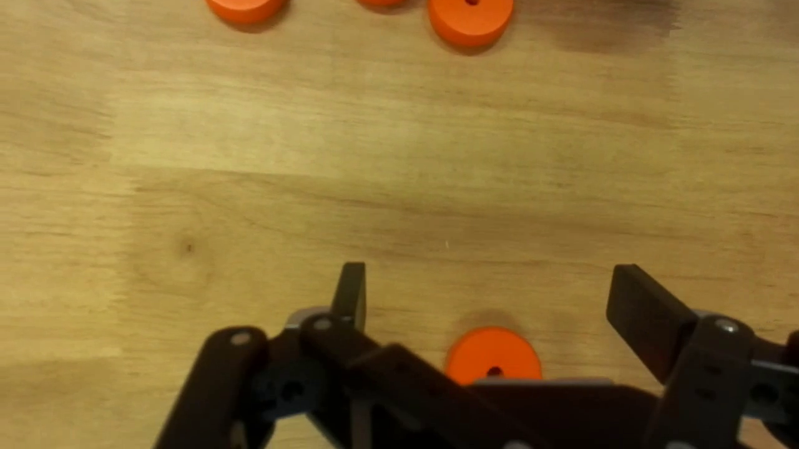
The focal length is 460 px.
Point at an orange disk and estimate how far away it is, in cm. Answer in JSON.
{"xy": [494, 355], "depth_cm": 17.5}
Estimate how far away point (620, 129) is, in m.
0.203
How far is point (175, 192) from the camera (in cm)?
18.5
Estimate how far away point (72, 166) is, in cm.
18.3
